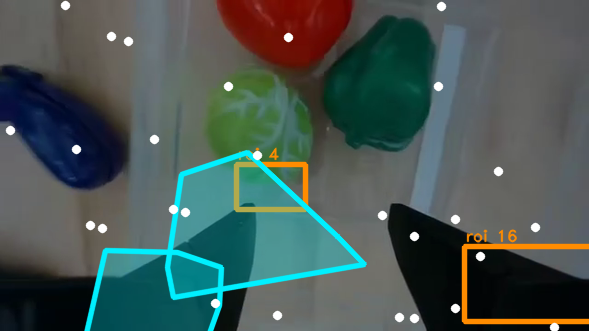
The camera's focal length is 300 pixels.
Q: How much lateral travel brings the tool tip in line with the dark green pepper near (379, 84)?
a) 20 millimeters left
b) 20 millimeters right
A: b) 20 millimeters right
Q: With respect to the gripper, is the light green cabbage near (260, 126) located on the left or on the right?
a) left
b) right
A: a) left
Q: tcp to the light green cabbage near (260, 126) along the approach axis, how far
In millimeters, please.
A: 11 millimeters
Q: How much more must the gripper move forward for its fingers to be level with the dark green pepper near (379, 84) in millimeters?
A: 16 millimeters
